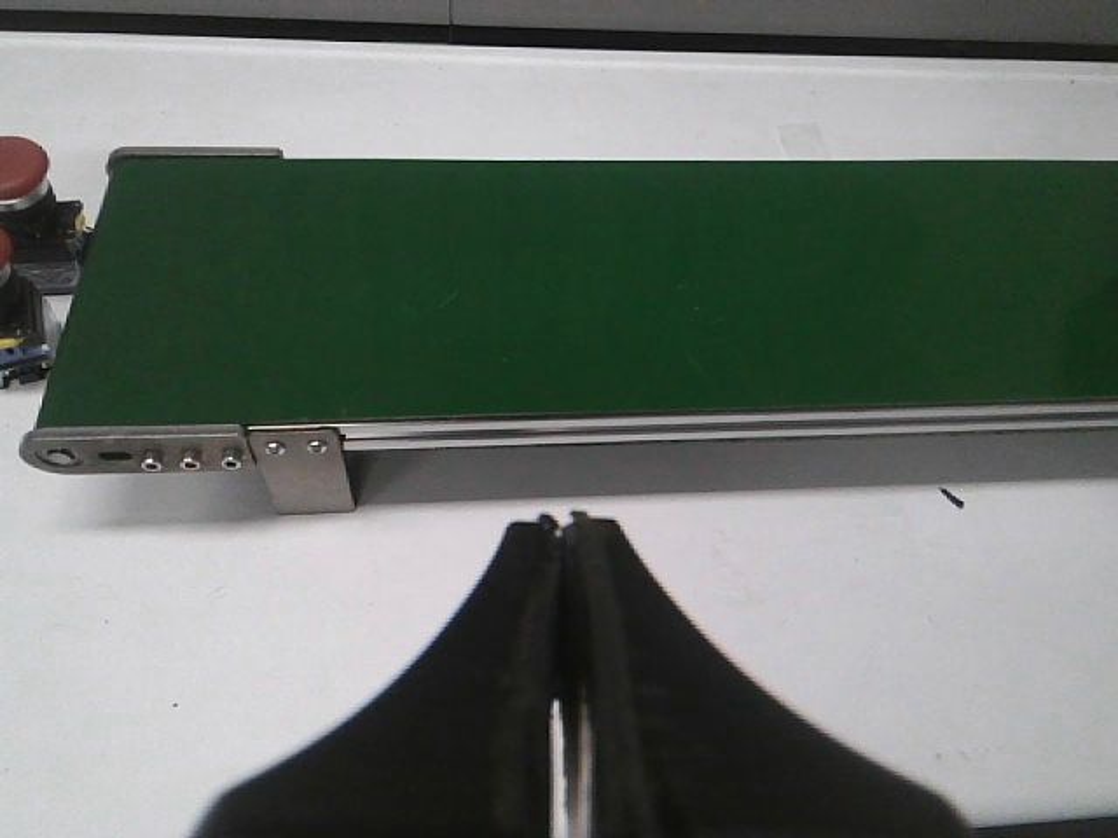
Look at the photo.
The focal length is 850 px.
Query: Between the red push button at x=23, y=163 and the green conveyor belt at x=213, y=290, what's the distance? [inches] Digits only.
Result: 4.5
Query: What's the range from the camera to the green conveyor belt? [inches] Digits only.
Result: 14.2
